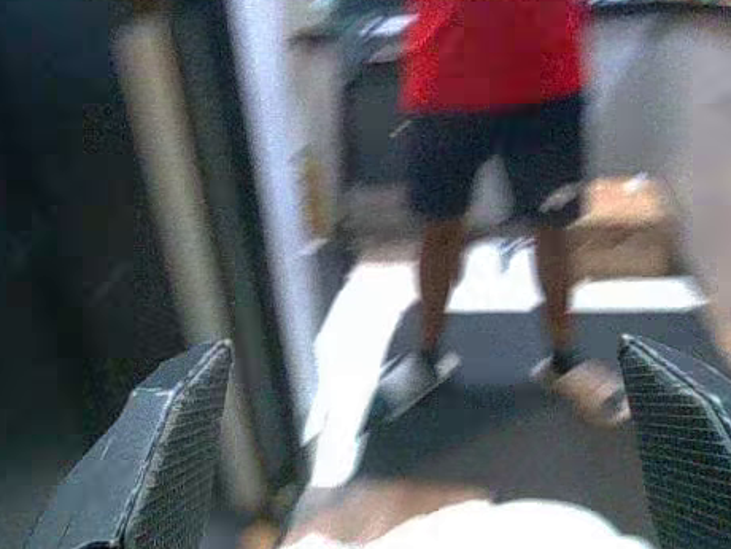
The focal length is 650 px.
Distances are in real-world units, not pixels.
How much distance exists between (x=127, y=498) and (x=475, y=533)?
13.52 inches

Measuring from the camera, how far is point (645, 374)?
0.336ft

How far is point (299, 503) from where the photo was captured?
1.16m

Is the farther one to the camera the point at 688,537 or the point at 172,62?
the point at 172,62

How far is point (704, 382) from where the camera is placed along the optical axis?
8.9cm

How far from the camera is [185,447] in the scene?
86mm

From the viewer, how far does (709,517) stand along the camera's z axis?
3.26 inches

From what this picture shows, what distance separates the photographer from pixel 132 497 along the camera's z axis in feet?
0.23

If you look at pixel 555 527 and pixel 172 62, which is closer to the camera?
pixel 555 527

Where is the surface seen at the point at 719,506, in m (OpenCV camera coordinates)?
(0.043, 0.029, 0.080)

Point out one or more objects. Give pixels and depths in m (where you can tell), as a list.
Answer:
- white doorframe (259, 140): 0.994 m
- person (496, 58)

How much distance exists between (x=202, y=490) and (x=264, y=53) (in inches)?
39.73

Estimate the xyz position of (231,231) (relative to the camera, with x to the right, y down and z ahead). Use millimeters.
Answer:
(-202, -63, 966)

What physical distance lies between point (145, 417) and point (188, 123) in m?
0.84

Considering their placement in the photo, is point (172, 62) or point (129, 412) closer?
point (129, 412)

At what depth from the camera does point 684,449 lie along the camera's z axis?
0.09 m

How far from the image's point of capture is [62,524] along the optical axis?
0.07m

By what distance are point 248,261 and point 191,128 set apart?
0.24 meters
